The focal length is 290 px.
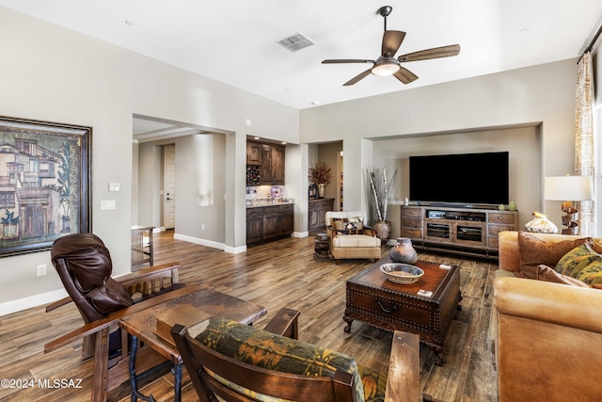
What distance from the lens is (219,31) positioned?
11.5ft

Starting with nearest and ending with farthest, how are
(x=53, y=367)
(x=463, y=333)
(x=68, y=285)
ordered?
(x=68, y=285), (x=53, y=367), (x=463, y=333)

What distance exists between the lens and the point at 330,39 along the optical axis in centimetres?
369

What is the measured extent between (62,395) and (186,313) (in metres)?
1.22

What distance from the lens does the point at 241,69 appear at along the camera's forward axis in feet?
15.3

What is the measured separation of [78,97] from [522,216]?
23.3 ft

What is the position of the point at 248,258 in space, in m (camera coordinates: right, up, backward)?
(-0.97, -1.07, -5.32)

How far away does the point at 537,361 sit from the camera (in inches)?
58.9

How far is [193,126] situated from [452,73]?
14.7ft

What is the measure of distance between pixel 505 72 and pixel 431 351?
184 inches

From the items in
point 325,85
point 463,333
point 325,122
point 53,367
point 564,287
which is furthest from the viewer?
point 325,122

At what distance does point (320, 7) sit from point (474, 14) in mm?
1712

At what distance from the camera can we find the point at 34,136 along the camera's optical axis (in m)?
3.18

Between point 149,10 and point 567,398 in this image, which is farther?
point 149,10

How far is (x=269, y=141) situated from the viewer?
674 cm

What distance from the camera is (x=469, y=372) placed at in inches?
83.4

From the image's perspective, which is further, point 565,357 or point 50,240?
point 50,240

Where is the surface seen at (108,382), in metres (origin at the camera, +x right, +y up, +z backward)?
(-1.18, -1.11, -1.75)

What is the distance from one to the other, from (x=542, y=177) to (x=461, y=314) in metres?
3.24

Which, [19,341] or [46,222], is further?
[46,222]

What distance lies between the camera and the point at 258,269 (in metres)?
4.62

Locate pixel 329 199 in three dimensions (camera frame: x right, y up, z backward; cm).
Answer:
(83, 5, -828)

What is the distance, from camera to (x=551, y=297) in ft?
4.69
